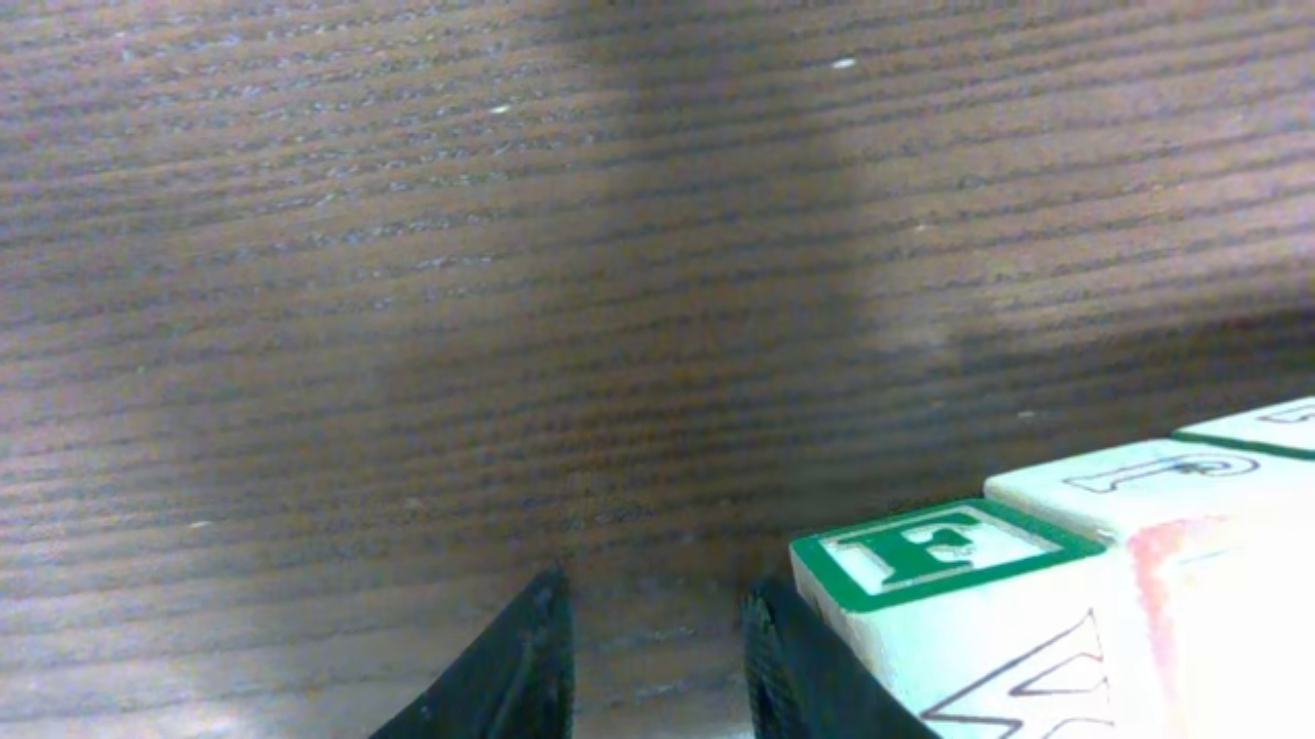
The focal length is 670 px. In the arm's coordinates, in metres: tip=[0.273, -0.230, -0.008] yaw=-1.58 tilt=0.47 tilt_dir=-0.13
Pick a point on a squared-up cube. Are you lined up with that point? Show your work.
Squared-up cube: pixel (956, 588)
Going straight down, the gripper lands at: (655, 604)
Error right in the picture ≈ 0.030 m
Error up in the picture ≈ 0.011 m
Picture right, in the arm's axes = (cos(yaw), sin(yaw)) = (cos(-1.58), sin(-1.58)) = (-0.009, -1.000)
Picture up, in the arm's axes = (-sin(yaw), cos(yaw)) = (1.000, -0.009)
Move = error right · picture right + error up · picture up = 0.030 · (-0.009, -1.000) + 0.011 · (1.000, -0.009) = (0.011, -0.030) m
Goal = tip + move = (0.273, -0.230) + (0.011, -0.030) = (0.284, -0.260) m
Distance to move = √(0.011² + (-0.030)²) = 0.032 m
Lined up (within 0.02 m)? 0.032 ≥ 0.02, so no
